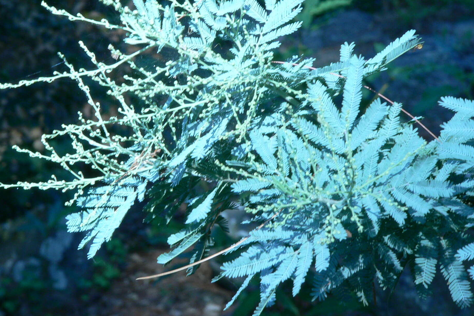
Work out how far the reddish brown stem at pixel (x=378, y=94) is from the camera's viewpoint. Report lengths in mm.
It's about 403 millimetres away.
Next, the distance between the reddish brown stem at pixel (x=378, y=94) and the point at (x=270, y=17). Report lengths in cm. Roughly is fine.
It comes to 8 centimetres.
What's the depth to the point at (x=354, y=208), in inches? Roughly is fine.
I'd estimate 14 inches.
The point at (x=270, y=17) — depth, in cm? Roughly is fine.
I'd say 40 centimetres.
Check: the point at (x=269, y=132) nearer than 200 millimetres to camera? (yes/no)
No.
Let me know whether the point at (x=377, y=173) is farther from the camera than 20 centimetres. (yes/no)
Yes.
